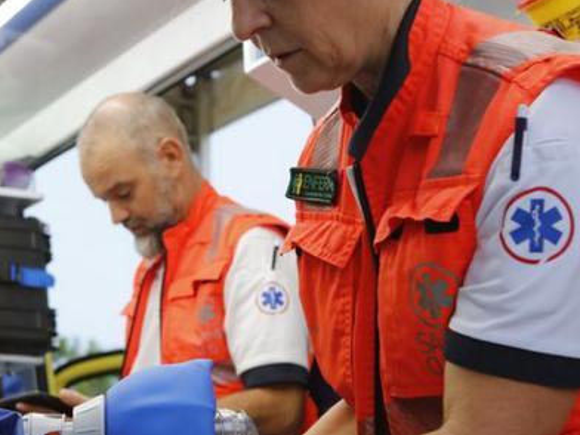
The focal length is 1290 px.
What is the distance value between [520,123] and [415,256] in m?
0.17

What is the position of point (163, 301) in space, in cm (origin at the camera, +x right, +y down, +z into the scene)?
(-29, 19, 295)

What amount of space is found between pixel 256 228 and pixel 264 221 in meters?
0.04

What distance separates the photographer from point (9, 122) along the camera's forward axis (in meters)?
6.29

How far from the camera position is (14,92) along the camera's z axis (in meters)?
5.93

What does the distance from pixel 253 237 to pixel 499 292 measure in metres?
1.65

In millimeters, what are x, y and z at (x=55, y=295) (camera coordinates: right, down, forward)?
(-986, 326, 5351)

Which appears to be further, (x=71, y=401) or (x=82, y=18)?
(x=82, y=18)

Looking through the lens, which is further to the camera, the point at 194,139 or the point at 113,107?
the point at 194,139

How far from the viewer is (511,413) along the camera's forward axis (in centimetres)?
117

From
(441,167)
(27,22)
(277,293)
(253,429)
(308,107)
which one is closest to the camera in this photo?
(441,167)

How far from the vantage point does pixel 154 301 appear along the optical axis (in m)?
3.05

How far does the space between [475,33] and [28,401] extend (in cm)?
116

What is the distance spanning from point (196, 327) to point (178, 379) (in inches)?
57.7

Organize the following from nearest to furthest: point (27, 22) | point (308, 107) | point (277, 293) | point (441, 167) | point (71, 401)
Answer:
point (441, 167)
point (71, 401)
point (277, 293)
point (308, 107)
point (27, 22)

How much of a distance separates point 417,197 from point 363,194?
4.6 inches

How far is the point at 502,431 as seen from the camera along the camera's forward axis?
1162 millimetres

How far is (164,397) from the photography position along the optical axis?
1.33 meters

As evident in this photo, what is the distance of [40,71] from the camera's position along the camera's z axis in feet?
18.9

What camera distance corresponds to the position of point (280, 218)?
2986 mm

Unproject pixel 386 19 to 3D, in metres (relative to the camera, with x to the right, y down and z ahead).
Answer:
(0.11, -0.22, 1.47)

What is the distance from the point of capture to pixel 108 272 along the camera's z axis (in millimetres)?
5798

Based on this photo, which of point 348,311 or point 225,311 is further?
point 225,311
